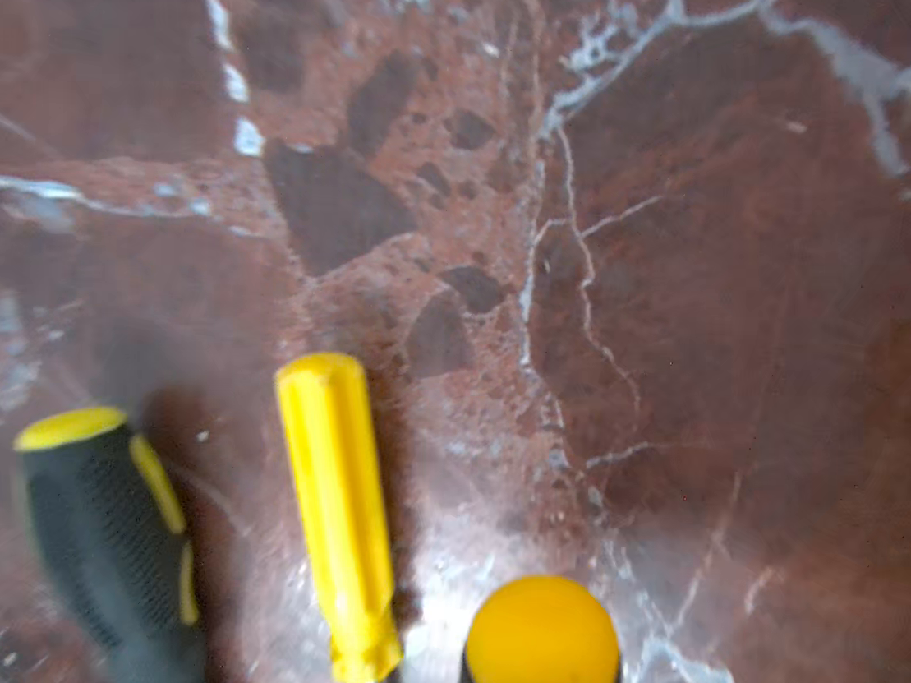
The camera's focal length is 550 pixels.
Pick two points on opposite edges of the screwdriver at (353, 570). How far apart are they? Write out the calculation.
Actual span: about 1.6 cm
Edges: (313, 578), (390, 564)
Span in the image = sqrt((390 - 313)^2 + (578 - 564)^2) = 78 px
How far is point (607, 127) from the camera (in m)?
0.10
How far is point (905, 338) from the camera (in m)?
0.11
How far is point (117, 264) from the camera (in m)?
0.12
